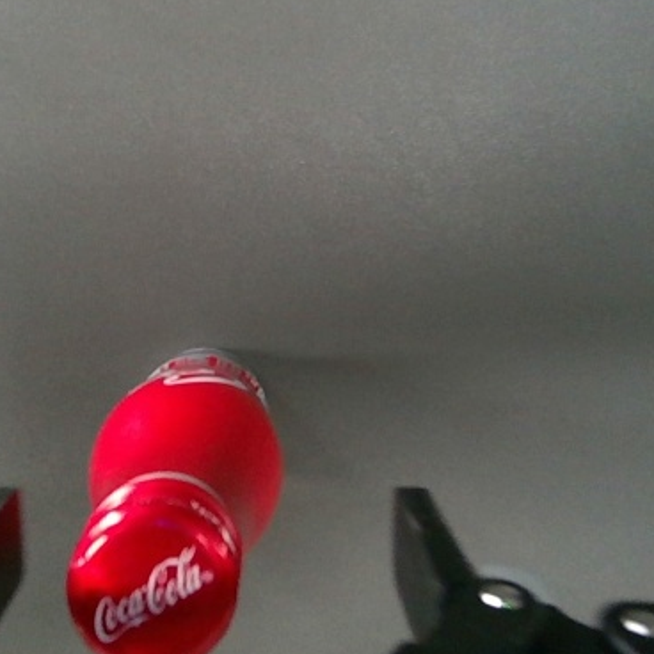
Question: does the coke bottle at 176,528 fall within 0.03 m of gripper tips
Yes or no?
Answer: No.

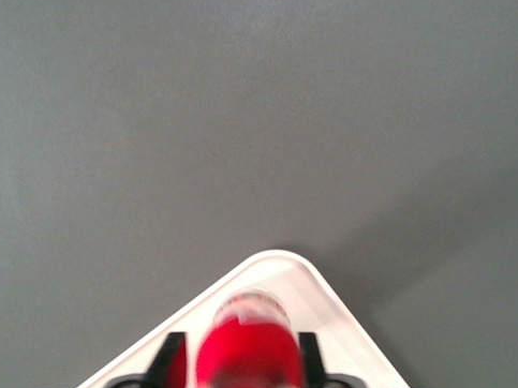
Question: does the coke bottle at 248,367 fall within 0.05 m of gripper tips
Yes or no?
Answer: Yes.

